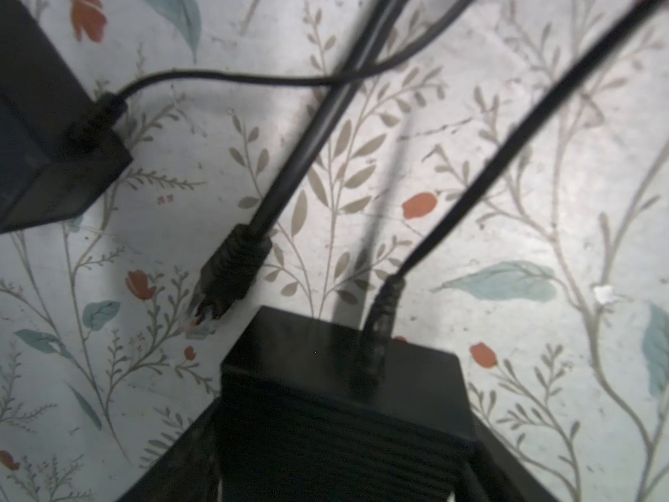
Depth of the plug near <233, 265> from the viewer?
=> ~0.080 m
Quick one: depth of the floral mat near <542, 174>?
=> ~0.070 m
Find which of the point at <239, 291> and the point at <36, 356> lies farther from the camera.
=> the point at <36, 356>
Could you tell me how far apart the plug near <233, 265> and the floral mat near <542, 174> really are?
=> ~0.084 m
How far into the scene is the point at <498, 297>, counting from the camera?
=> ~0.082 m
